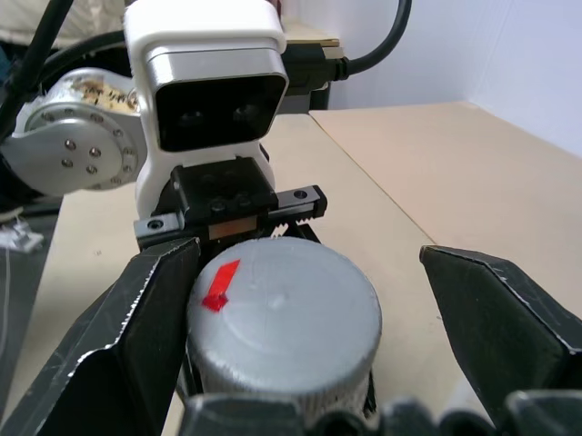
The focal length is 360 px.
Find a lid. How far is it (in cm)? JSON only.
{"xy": [284, 313], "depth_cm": 8.3}
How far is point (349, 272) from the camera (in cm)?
9.6
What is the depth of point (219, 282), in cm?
9.1
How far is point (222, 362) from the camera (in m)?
0.07
